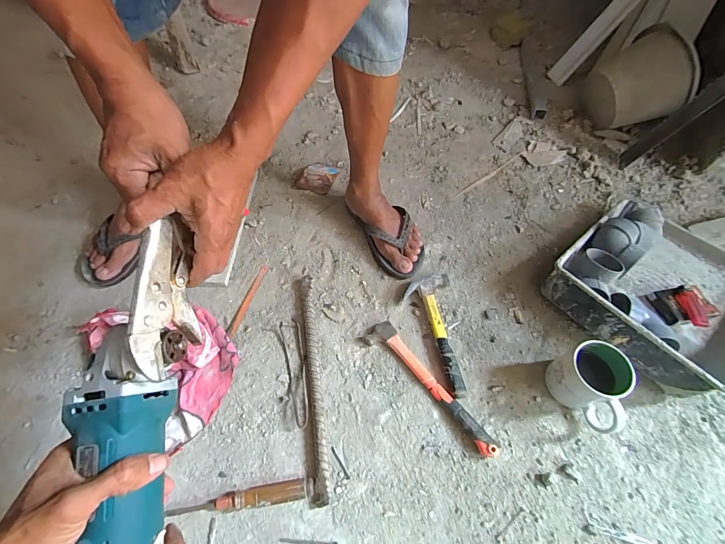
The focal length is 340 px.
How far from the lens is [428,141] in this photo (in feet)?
2.965

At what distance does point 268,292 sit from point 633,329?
24.23 inches

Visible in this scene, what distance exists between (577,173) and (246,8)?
1.449 metres

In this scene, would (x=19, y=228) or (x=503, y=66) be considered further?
(x=503, y=66)

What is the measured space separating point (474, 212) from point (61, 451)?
74.9cm

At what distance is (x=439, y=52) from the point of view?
1.136 m

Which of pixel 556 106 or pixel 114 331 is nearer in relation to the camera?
pixel 114 331

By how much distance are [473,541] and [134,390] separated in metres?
0.462

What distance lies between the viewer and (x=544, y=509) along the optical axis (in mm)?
469

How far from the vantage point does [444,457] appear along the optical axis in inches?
19.95

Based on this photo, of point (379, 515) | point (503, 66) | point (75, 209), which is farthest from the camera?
point (503, 66)

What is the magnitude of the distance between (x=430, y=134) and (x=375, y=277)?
1.592 ft

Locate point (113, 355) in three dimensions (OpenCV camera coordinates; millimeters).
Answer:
(-211, 70, 286)

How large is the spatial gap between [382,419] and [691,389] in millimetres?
461

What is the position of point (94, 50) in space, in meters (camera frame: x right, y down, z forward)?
(-0.201, -0.166, 0.254)

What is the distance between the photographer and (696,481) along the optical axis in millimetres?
477

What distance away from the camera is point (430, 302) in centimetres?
61.9

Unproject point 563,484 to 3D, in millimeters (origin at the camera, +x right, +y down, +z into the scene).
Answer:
(286, 302, 481)

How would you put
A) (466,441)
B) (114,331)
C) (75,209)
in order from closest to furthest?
(114,331)
(466,441)
(75,209)

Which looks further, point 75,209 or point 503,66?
point 503,66

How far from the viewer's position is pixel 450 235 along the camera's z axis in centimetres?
72.5

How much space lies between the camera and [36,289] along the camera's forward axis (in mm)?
650

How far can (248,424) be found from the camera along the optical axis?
0.519 meters
